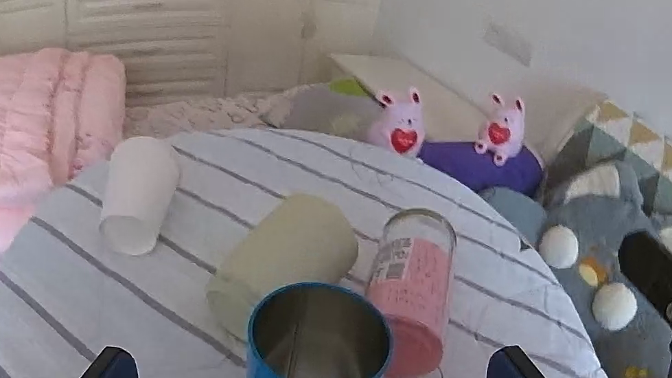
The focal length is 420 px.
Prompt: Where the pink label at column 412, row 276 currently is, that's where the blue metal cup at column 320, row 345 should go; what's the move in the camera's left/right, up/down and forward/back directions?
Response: right by 6.5 cm, up by 2.9 cm and forward by 6.5 cm

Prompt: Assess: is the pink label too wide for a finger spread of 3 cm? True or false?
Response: true

